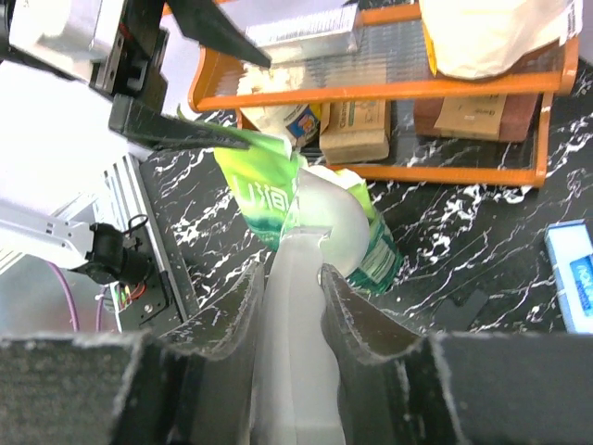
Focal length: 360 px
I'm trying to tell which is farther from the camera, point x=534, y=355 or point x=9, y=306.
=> Of the pair point x=534, y=355 and point x=9, y=306, the one farther out is point x=9, y=306.
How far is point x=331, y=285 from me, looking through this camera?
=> The z-distance from the camera to point x=331, y=285 is 11.8 cm.
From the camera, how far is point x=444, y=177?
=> The distance from the camera to point x=444, y=177 is 51.1 cm.
